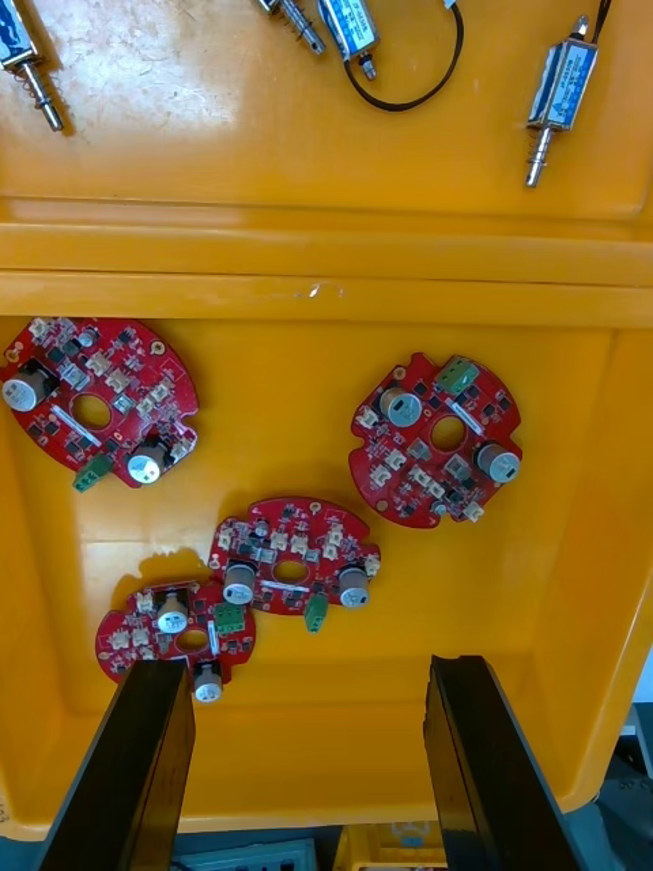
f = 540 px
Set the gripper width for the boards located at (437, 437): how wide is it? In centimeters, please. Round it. 9
